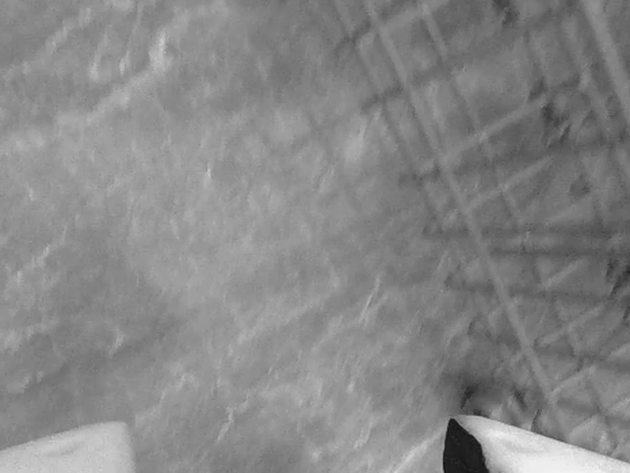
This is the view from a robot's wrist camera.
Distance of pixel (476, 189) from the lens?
It's about 0.33 metres away.
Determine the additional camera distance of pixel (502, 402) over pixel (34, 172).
0.10 metres behind.
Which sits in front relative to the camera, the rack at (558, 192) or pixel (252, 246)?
Pixel (252, 246) is in front.
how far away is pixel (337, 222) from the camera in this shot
The depth is 0.29 metres.
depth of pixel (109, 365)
I'd estimate 0.24 metres.
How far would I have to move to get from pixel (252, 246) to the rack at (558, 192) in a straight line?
The distance is about 0.21 metres.
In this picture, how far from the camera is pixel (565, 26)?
0.36 metres or so.
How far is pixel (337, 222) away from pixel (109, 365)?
That's roughly 0.14 metres.
